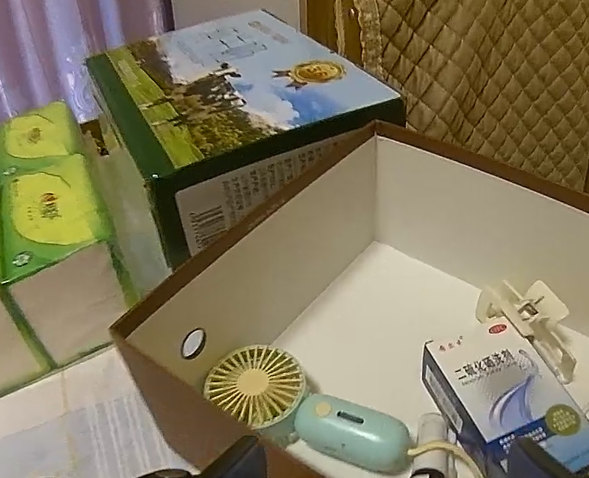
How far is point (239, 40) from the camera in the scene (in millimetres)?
518

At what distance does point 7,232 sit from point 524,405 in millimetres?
363

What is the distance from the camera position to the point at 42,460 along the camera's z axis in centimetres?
33.8

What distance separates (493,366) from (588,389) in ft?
0.286

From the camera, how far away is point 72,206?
392 millimetres

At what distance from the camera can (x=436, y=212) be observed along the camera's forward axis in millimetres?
411

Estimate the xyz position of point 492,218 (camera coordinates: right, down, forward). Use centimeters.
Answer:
(13.6, -1.6, 37.8)

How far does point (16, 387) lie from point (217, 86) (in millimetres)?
277

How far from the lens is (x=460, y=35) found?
24.22 inches

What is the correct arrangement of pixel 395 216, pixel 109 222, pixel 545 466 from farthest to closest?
pixel 395 216, pixel 109 222, pixel 545 466

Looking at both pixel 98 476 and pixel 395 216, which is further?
pixel 395 216

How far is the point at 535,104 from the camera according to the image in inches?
27.87

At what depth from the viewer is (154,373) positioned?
0.835 ft

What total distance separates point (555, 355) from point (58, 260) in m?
0.333

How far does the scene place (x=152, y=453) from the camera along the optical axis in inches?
13.35

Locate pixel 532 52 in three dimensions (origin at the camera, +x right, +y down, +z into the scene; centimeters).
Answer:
(29.6, -25.1, 66.6)

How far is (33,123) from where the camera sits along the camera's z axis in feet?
1.653

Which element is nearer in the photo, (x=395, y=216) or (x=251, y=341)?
(x=251, y=341)

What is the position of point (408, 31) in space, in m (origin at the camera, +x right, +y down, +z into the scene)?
(0.117, -0.231, 0.593)

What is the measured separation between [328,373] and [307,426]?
0.214ft

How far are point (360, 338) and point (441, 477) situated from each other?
0.127 m

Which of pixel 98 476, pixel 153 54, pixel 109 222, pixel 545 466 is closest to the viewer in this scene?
pixel 545 466

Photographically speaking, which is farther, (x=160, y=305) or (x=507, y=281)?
(x=507, y=281)
